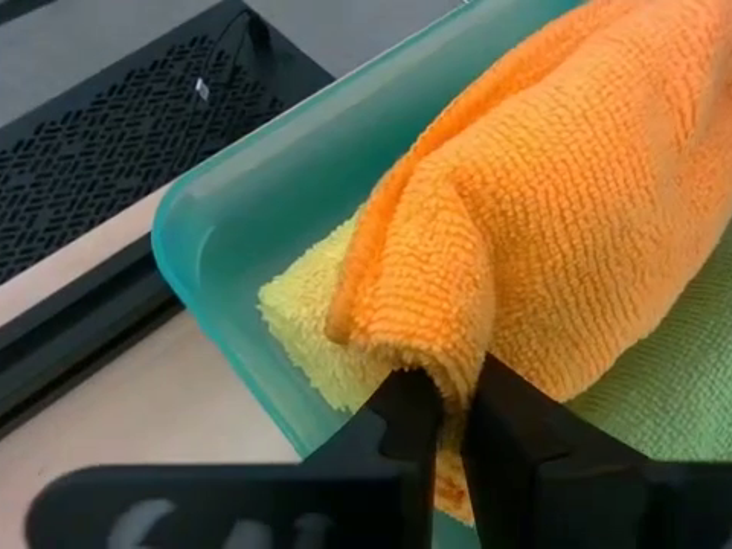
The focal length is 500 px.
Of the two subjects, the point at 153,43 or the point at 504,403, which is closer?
the point at 504,403

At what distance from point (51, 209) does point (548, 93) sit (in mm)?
501

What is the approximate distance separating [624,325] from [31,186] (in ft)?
1.775

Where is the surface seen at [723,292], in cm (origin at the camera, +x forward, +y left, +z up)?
(13.5, -10.3, -0.5)

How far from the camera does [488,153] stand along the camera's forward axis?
9.4 centimetres

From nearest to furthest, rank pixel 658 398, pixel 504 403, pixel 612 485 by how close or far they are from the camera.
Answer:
pixel 612 485
pixel 504 403
pixel 658 398

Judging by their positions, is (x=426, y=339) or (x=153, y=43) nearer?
(x=426, y=339)

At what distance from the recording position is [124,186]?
0.485 meters

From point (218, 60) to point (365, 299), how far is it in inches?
21.01

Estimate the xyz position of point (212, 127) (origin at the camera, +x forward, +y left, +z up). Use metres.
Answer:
(0.515, 0.156, 0.150)

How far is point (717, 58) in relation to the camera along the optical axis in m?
0.100

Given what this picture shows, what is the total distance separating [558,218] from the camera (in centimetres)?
9.3

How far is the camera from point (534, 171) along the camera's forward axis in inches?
3.63

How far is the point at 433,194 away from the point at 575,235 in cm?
2.9

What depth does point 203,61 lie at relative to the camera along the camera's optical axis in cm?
54.2

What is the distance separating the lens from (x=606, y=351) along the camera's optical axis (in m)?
0.107

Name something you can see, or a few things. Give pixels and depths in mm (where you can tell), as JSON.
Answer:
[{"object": "yellow towel", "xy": [324, 330]}, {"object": "orange towel", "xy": [606, 199], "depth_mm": 95}]

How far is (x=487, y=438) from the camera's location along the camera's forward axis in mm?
74
